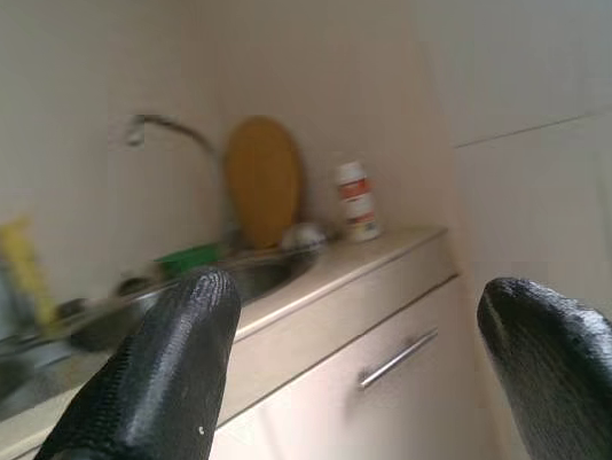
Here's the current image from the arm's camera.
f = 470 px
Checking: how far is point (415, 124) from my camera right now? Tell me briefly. 776 millimetres, roughly.
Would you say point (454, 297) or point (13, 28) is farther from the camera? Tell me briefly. Point (13, 28) is more distant.
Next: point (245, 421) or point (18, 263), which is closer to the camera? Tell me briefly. The nearer one is point (245, 421).
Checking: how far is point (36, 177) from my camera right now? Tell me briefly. The depth is 886 millimetres.
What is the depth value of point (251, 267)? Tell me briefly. The depth is 891 millimetres.
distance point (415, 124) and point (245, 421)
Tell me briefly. About 538 millimetres, straight-line.
